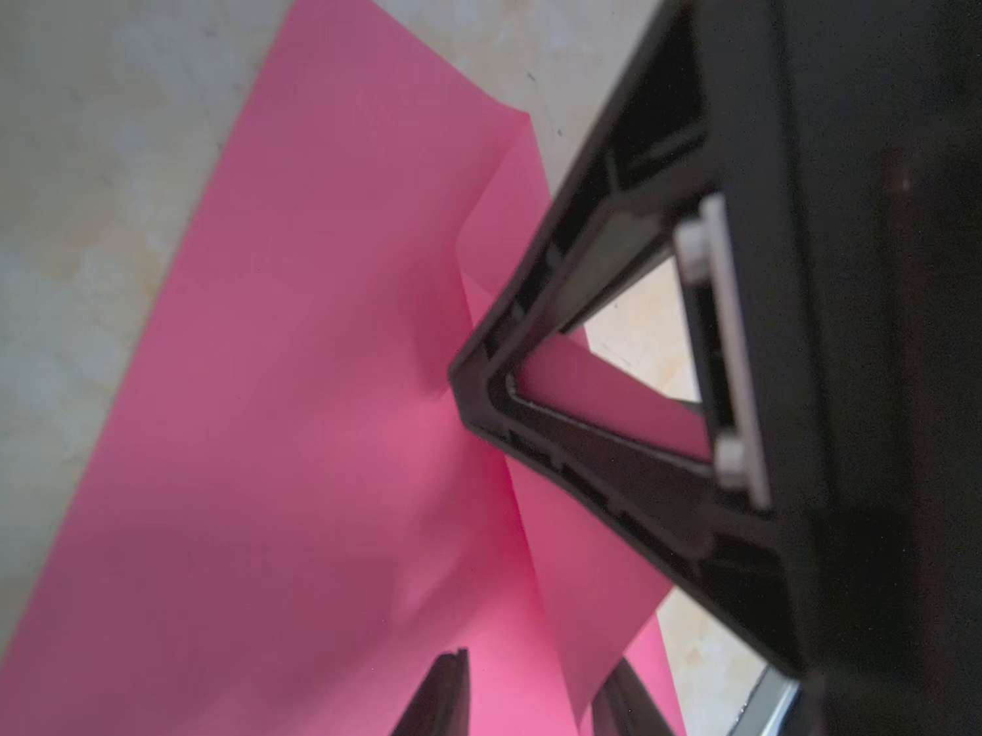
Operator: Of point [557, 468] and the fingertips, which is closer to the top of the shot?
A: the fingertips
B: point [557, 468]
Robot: B
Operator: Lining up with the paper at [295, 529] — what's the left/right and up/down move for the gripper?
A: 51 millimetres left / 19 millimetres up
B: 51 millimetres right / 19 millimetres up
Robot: A
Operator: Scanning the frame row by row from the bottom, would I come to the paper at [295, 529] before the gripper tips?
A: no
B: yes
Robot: A
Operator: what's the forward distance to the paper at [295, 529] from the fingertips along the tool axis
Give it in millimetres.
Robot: 17 millimetres
